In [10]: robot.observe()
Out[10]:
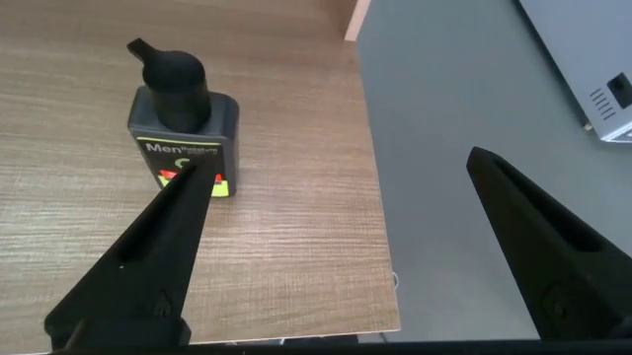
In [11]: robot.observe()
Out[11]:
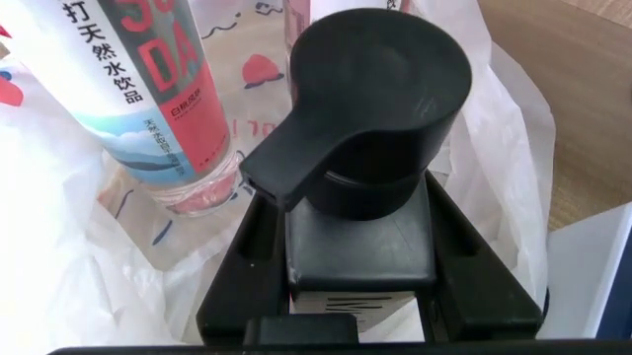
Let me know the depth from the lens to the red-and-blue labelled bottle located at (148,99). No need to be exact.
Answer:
Approximately 4 inches.
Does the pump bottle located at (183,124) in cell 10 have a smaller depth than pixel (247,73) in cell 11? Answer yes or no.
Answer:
Yes.
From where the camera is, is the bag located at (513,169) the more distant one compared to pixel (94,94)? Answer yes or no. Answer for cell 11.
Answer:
Yes.
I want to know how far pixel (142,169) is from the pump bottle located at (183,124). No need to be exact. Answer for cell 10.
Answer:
Approximately 5 inches.
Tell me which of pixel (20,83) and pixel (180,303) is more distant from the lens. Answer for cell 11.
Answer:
Pixel (180,303).
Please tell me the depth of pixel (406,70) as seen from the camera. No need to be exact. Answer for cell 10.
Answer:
Approximately 54 inches.
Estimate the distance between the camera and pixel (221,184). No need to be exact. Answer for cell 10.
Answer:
Approximately 10 inches.
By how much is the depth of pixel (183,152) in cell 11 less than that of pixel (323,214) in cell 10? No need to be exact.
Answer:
6 inches.
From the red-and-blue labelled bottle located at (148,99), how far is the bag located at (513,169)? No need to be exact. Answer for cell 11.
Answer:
Approximately 6 inches.
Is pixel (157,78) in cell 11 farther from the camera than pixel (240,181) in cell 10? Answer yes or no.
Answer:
No.
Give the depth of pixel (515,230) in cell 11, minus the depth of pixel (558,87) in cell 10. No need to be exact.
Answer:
-52 inches.
